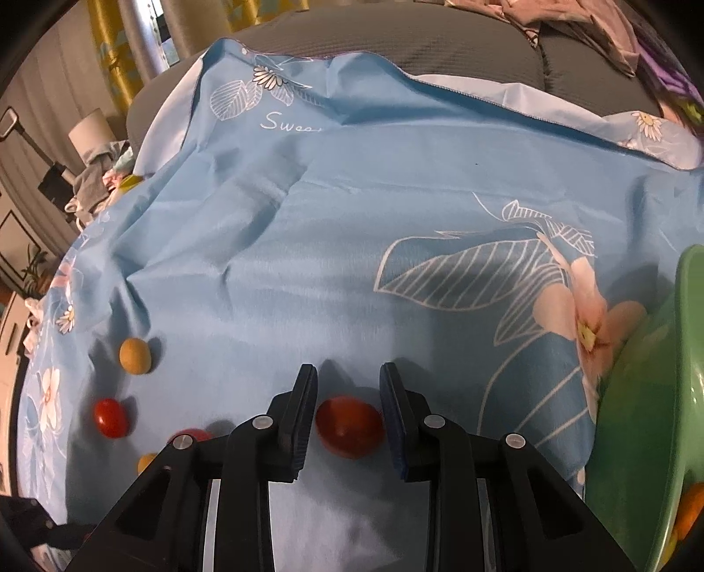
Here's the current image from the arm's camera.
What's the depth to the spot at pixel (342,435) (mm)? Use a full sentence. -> The z-distance from the camera to the spot at pixel (342,435) is 100 millimetres.
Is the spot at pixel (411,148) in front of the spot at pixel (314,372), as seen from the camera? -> no
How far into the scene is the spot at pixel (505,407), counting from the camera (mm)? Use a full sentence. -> The distance from the camera to the spot at pixel (505,407) is 92 millimetres.
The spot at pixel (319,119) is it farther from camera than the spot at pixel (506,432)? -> yes
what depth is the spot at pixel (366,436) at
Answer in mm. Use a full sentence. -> The depth of the spot at pixel (366,436) is 100 millimetres.
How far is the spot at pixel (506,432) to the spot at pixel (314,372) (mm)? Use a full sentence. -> The vector from the spot at pixel (506,432) to the spot at pixel (314,372) has a length of 85 millimetres.
